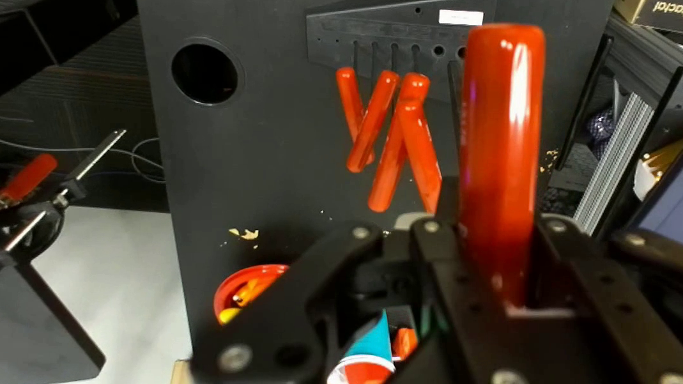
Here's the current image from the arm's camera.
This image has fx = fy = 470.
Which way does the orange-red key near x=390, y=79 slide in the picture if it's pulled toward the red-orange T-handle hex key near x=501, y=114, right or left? right
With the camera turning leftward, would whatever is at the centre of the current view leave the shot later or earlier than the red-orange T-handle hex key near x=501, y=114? later
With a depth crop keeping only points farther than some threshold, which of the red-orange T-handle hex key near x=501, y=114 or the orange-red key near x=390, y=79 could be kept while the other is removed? the orange-red key
